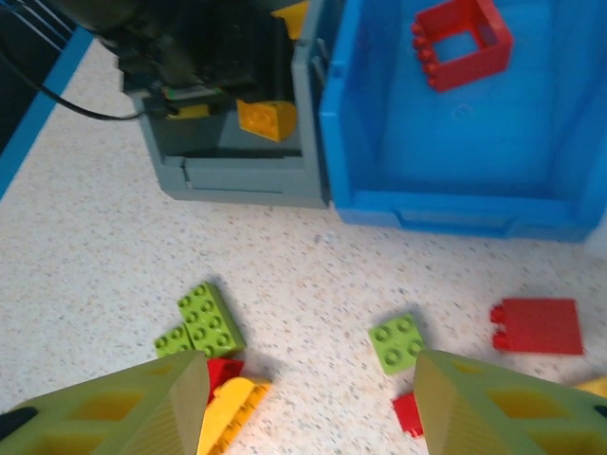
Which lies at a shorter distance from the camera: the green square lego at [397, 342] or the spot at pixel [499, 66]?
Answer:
green square lego at [397, 342]
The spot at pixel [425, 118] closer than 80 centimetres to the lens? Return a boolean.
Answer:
True
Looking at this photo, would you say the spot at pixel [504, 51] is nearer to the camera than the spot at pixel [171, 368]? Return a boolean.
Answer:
False
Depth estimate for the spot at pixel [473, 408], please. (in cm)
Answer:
6.2
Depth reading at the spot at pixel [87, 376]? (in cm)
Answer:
34.1
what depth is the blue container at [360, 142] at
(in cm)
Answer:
25.9
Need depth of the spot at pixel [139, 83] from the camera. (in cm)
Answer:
24.0
